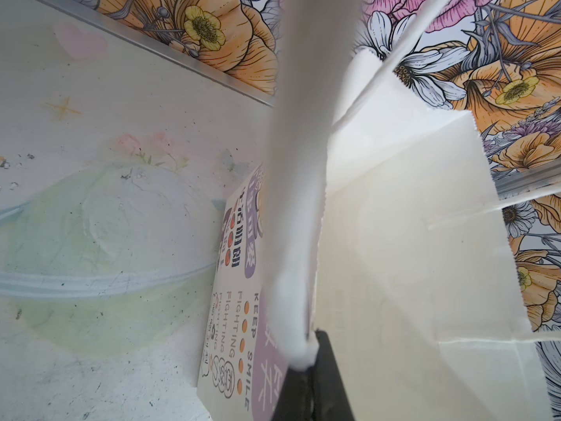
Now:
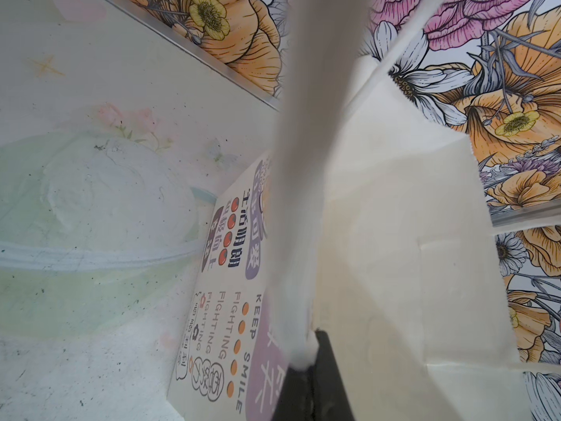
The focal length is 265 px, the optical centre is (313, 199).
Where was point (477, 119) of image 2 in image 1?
[476, 91]
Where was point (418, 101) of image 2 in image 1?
[417, 83]
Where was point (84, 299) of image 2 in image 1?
[137, 315]
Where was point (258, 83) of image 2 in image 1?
[258, 86]
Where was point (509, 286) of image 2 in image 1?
[520, 247]
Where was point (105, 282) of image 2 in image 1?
[152, 298]
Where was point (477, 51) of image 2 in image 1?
[471, 27]
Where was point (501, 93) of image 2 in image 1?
[498, 64]
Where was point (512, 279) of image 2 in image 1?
[522, 239]
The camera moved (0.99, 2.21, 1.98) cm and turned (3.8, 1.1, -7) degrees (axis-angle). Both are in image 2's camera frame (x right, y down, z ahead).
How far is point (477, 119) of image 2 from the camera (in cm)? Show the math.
Match in image 1: (476, 91)
Lens distortion: small, but non-square pixels can throw off triangulation
Estimated depth ~ 48.0 cm
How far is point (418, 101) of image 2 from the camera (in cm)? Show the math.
Match in image 1: (417, 83)
Lens distortion: small, but non-square pixels can throw off triangulation
Estimated depth ~ 46.4 cm
